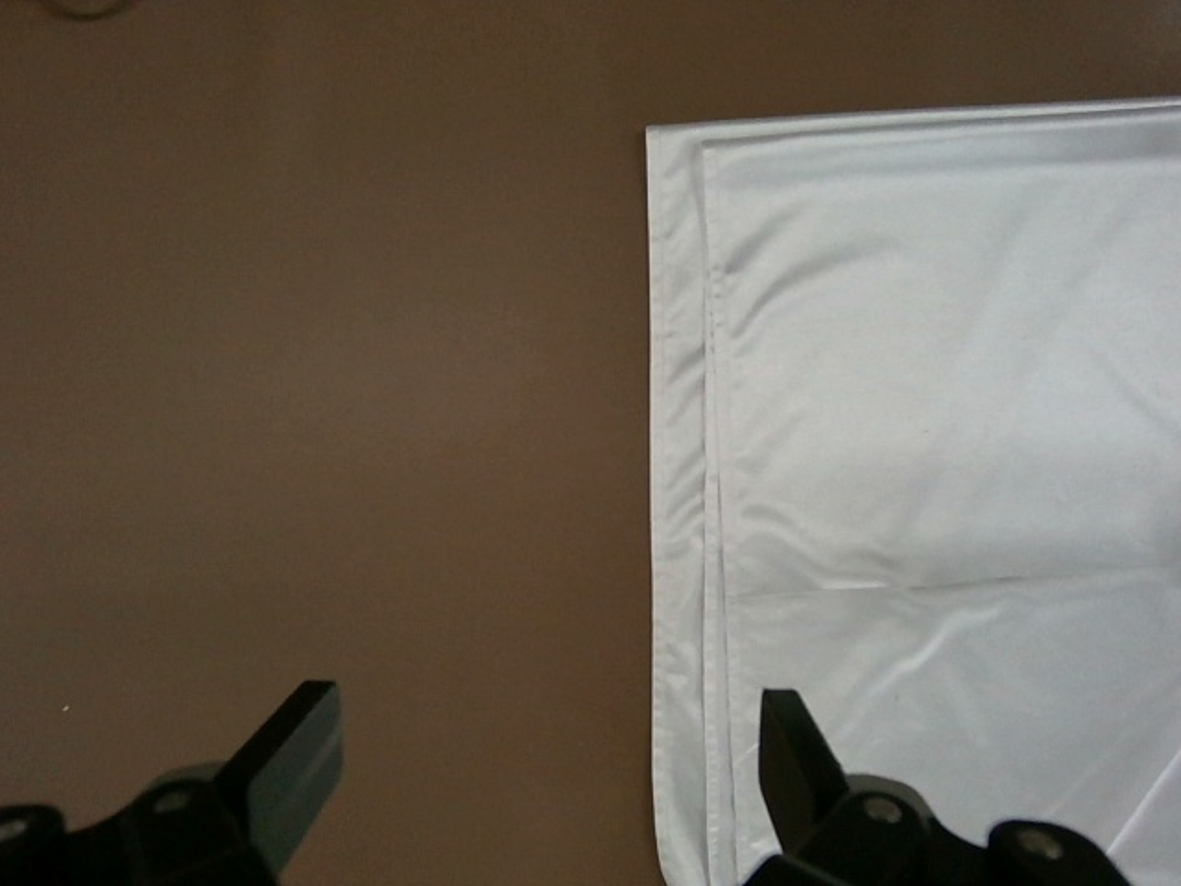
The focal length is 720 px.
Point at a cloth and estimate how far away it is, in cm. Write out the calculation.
Location: (916, 312)
Endpoints: (914, 113), (914, 785)
Span in the image = 785 - 113 = 672 px
True span ~ 52.7 cm
Distance = focal length * true span / span in the image = 720 * 52.7 / 672 = 56.5 cm
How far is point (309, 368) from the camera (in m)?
0.588
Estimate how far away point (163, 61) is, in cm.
58.4
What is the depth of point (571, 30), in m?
0.560
